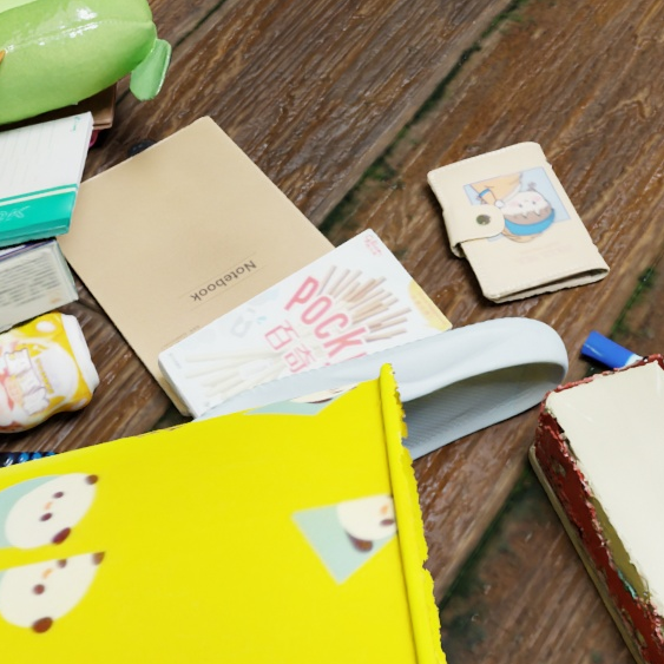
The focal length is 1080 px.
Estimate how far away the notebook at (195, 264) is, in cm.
71.4
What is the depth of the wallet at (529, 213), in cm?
69.8
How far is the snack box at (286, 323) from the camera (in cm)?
64.4
